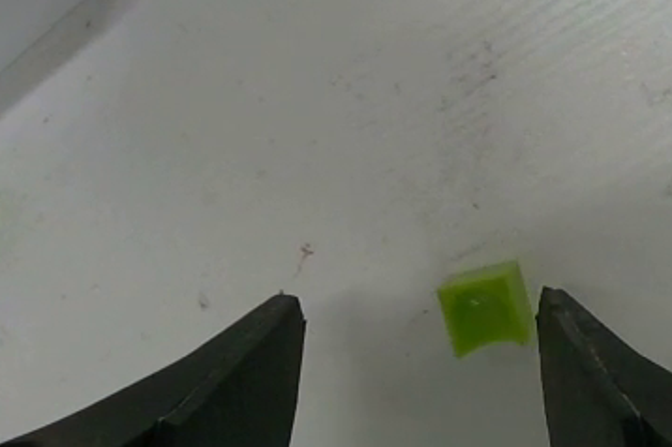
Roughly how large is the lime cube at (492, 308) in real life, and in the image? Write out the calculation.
Actual span ≈ 2.0 cm
Edges: (445, 321), (529, 299)
Span in the image = sqrt((529 - 445)^2 + (321 - 299)^2) = 87 px
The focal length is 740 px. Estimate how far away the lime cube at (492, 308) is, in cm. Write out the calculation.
Depth = focal length * actual span / span in the image = 740 * 2.0 / 87 = 17.0 cm
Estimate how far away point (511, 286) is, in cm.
16.4
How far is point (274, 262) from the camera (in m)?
0.18
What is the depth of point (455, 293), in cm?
16.8
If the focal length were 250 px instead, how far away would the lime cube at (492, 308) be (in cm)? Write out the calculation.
Depth = focal length * actual span / span in the image = 250 * 2.0 / 87 = 5.7 cm
